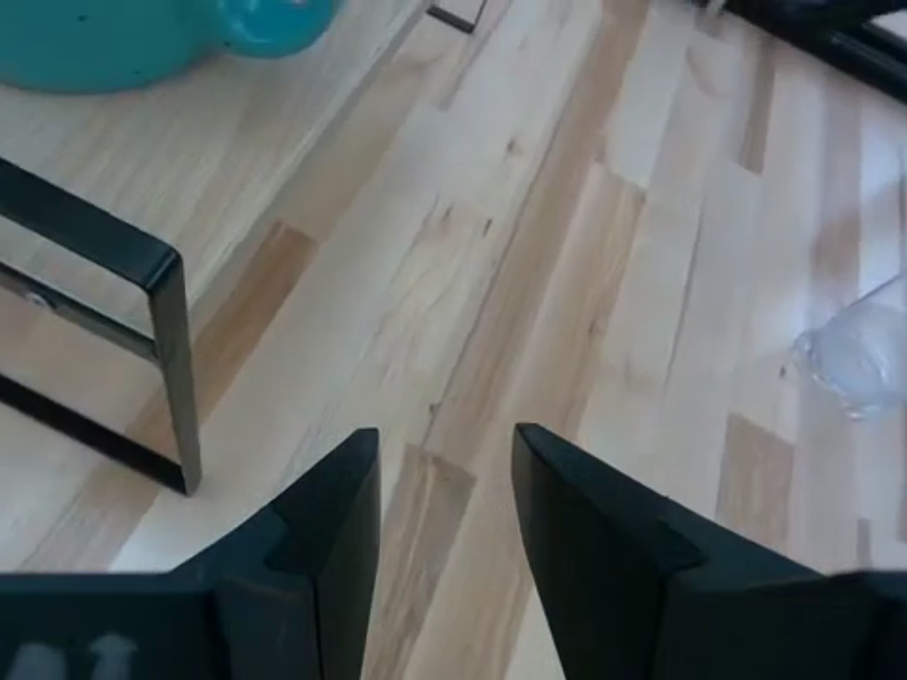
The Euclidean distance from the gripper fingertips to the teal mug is 144 mm.
